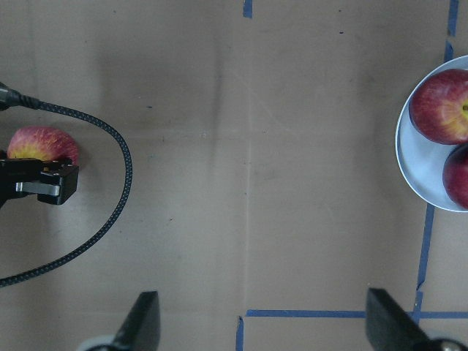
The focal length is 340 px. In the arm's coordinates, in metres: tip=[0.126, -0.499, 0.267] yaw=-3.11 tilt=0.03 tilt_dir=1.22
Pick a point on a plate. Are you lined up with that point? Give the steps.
Plate: at (421, 157)
Where the gripper would land: (248, 196)
Error right in the image ~ 0.212 m
Error up in the image ~ 0.045 m
Image right, in the arm's axes = (cos(yaw), sin(yaw)) = (cos(-3.11), sin(-3.11)) = (-1.000, -0.032)
Image up, in the arm's axes = (-sin(yaw), cos(yaw)) = (0.032, -1.000)
Move = error right * image right + error up * image up = 0.212 * (-1.000, -0.032) + 0.045 * (0.032, -1.000) = (-0.211, -0.052) m
Goal = tip + move = (0.126, -0.499) + (-0.211, -0.052) = (-0.085, -0.551) m
Distance to move = sqrt((-0.211)**2 + (-0.052)**2) = 0.217 m
Lined up (within 0.02 m)? 0.217 >= 0.02, so no
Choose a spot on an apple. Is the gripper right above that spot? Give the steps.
Apple: at (439, 102)
Where the gripper would land: (248, 196)
Error right in the image ~ 0.192 m
Error up in the image ~ 0.106 m
Image right, in the arm's axes = (cos(yaw), sin(yaw)) = (cos(-3.11), sin(-3.11)) = (-1.000, -0.032)
Image up, in the arm's axes = (-sin(yaw), cos(yaw)) = (0.032, -1.000)
Move = error right * image right + error up * image up = 0.192 * (-1.000, -0.032) + 0.106 * (0.032, -1.000) = (-0.189, -0.112) m
Goal = tip + move = (0.126, -0.499) + (-0.189, -0.112) = (-0.063, -0.611) m
Distance to move = sqrt((-0.189)**2 + (-0.112)**2) = 0.220 m
Lined up (within 0.02 m)? 0.220 >= 0.02, so no
